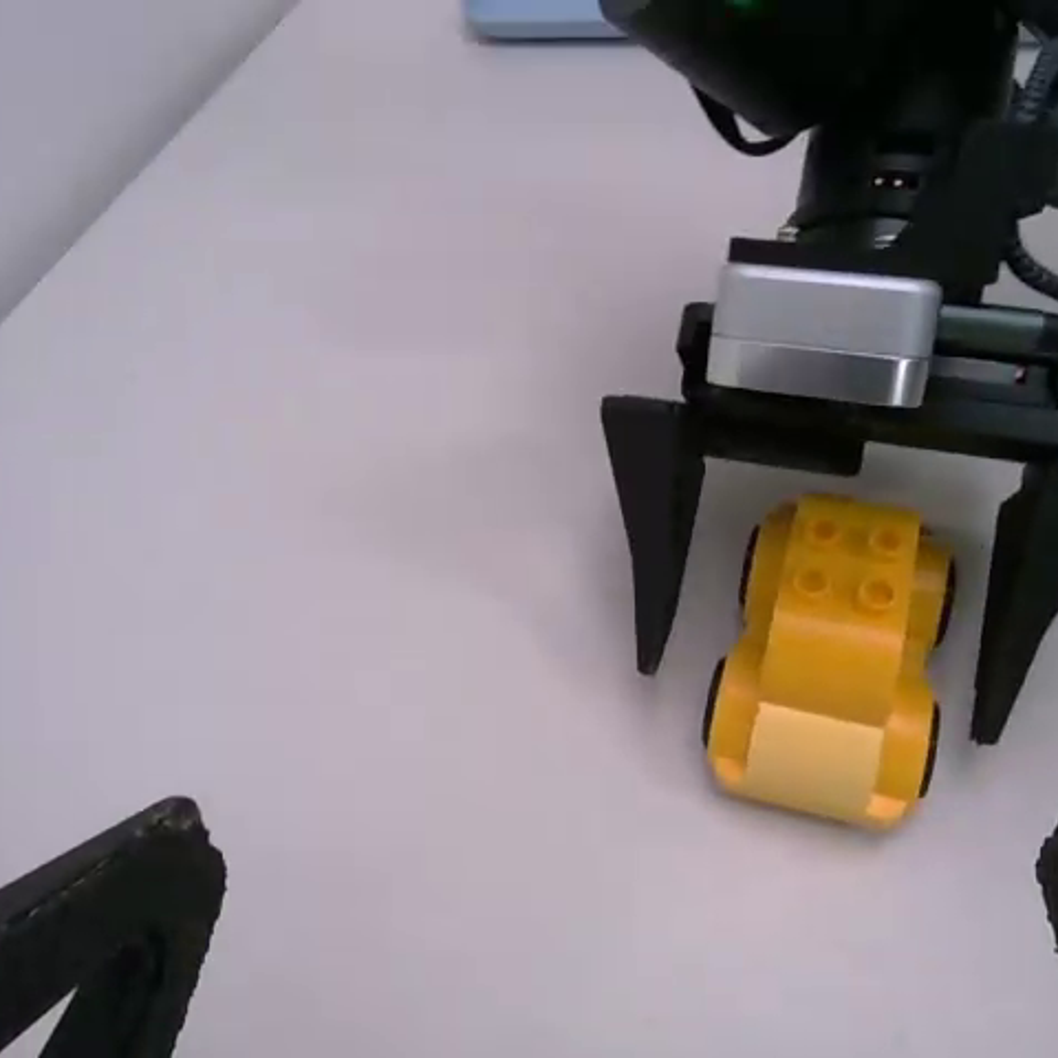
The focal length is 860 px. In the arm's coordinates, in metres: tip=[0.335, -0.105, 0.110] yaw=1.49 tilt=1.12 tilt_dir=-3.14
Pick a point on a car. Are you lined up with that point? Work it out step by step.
Car: at (836, 660)
Going straight down, the gripper lands at: (727, 1038)
Error right in the picture ~ 0.036 m
Error up in the picture ~ 0.075 m
Picture right, in the arm's axes = (cos(yaw), sin(yaw)) = (cos(1.49), sin(1.49)) = (0.081, 0.997)
Picture up, in the arm's axes = (-sin(yaw), cos(yaw)) = (-0.997, 0.081)
Move = error right * picture right + error up * picture up = 0.036 * (0.081, 0.997) + 0.075 * (-0.997, 0.081) = (-0.072, 0.042) m
Goal = tip + move = (0.335, -0.105) + (-0.072, 0.042) = (0.263, -0.063) m
Distance to move = sqrt((-0.072)**2 + 0.042**2) = 0.083 m
Lined up (within 0.02 m)? 0.083 >= 0.02, so no
